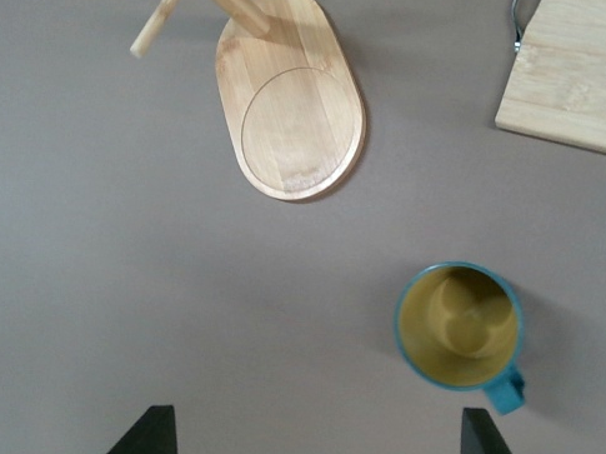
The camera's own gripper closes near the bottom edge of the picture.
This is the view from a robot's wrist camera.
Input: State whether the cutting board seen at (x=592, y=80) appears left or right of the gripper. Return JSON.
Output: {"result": "right"}
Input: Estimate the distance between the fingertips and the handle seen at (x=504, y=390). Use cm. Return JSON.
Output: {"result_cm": 18.5}
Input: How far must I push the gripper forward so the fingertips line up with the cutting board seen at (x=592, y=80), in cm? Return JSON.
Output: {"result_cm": 21.5}
